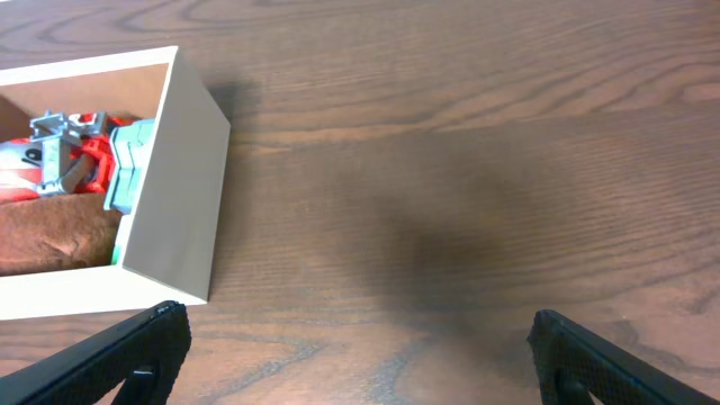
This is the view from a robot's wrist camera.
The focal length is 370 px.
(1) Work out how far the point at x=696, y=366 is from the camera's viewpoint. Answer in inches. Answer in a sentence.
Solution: The distance between the lens and the point at x=696, y=366 is 9.2 in.
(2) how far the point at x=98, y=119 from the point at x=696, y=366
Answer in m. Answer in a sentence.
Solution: The 3D distance between the point at x=98, y=119 and the point at x=696, y=366 comes to 0.481 m.
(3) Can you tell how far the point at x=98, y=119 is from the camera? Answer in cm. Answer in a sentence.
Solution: Measured from the camera, the point at x=98, y=119 is 30.9 cm away.
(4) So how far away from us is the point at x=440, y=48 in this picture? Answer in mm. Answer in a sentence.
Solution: The point at x=440, y=48 is at a depth of 393 mm.
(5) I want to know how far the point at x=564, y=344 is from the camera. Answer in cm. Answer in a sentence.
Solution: Seen from the camera, the point at x=564, y=344 lies at a depth of 8.0 cm.
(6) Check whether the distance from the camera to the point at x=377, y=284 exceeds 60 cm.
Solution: No.
